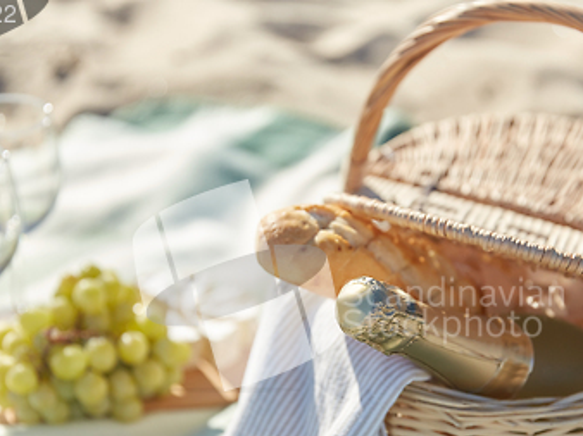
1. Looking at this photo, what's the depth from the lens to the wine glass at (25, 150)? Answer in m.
1.031 metres.
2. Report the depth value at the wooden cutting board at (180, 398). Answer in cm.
100.9 centimetres.
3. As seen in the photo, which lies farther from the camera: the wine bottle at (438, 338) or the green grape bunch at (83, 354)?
The green grape bunch.
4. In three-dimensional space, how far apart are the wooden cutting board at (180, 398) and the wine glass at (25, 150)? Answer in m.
0.256 metres.
